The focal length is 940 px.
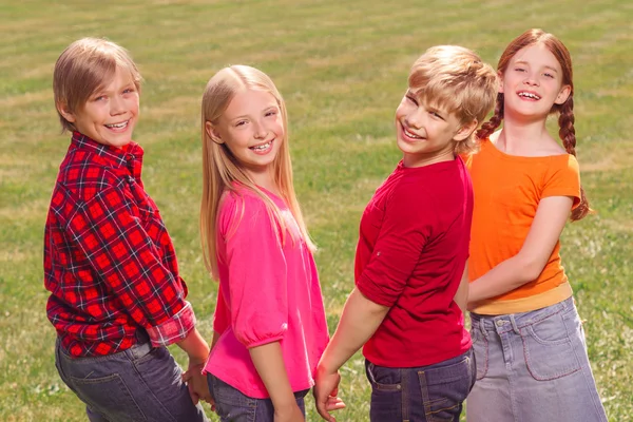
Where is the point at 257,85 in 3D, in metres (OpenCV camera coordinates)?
(-0.20, -0.44, 3.29)

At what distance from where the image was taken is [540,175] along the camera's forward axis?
3.62 m

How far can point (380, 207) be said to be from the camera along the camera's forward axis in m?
3.19

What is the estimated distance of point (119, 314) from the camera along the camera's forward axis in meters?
3.30

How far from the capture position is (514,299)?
368 centimetres

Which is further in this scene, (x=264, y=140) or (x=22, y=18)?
(x=22, y=18)

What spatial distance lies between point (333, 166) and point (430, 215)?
27.7 feet

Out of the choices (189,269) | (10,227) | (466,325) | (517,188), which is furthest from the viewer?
(10,227)

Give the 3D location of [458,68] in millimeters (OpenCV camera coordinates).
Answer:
(481, -484, 3182)

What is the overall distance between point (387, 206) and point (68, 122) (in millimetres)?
1213

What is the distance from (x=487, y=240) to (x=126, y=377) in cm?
148

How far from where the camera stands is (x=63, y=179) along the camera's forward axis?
3.23 m

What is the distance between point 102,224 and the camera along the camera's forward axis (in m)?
3.17

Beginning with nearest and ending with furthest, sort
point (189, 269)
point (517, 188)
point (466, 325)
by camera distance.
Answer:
point (517, 188) < point (466, 325) < point (189, 269)

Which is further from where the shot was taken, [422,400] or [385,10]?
[385,10]

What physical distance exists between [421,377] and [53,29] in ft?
75.0

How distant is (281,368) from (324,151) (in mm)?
9281

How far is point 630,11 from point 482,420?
21358mm

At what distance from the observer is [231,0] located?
28.5 meters

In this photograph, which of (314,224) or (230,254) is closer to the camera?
(230,254)

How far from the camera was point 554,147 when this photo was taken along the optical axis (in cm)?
371

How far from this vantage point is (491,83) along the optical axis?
326cm

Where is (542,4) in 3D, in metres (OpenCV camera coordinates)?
(6.04, -5.50, 25.06)
